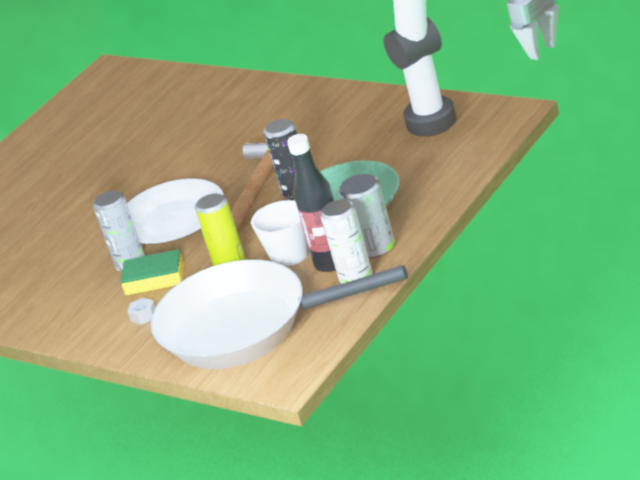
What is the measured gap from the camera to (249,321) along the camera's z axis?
2.854m

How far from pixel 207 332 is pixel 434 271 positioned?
1.292m

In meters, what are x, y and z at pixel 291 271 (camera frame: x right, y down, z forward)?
(-0.044, 0.049, 2.866)

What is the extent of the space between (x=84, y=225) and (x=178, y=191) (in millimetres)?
174

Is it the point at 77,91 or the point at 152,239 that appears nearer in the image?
the point at 152,239

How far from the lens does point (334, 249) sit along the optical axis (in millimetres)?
2837

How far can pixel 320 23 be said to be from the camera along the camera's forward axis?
5.199m

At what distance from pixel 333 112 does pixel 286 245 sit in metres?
0.478

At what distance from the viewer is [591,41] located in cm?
475.2

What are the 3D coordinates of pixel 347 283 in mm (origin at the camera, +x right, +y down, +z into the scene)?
(41, 66, 2779)

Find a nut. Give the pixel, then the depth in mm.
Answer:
(141, 310), 2920 mm

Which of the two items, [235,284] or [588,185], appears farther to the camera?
[588,185]

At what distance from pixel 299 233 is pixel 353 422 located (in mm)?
869

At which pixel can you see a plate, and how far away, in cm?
(169, 209), 318.7 cm

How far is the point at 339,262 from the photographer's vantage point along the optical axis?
112.12 inches

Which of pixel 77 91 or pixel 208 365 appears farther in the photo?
pixel 77 91

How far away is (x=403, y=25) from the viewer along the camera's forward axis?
3.080 m

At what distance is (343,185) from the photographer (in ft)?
9.481

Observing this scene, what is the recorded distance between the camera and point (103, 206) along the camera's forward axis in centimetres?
298.8
